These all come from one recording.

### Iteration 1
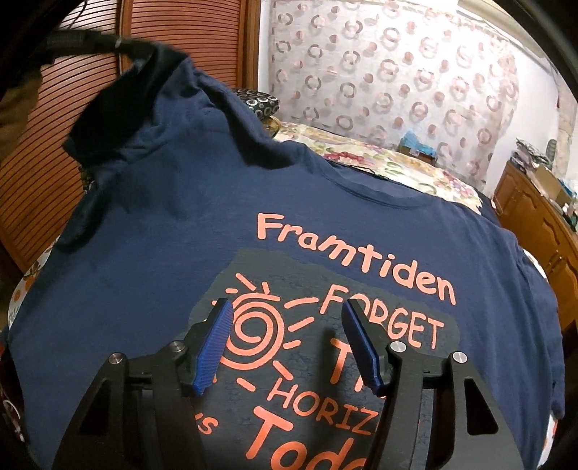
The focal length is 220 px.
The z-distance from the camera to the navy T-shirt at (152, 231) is 15.3 cm.
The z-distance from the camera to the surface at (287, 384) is 9.5 cm.
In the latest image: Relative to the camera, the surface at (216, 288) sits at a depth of 12.9 cm.
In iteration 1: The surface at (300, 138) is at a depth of 127.0 cm.

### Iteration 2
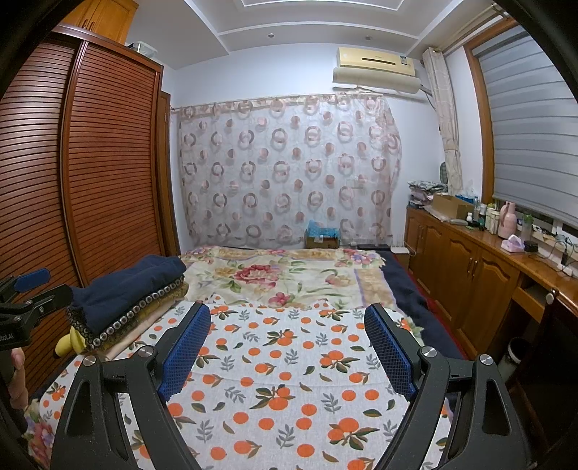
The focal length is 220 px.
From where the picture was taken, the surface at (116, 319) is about 37.8 cm away.
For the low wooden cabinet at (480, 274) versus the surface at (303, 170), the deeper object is the surface at (303, 170).
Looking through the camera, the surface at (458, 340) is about 110.6 cm away.
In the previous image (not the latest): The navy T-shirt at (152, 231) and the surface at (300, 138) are 130.5 cm apart.
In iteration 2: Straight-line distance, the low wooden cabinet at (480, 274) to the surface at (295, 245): 174.9 cm.
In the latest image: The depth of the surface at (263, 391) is 29.2 cm.
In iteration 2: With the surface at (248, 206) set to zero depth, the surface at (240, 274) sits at -105.5 cm.
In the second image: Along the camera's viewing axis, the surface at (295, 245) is 236.3 cm out.
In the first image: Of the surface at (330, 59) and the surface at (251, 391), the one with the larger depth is the surface at (330, 59).
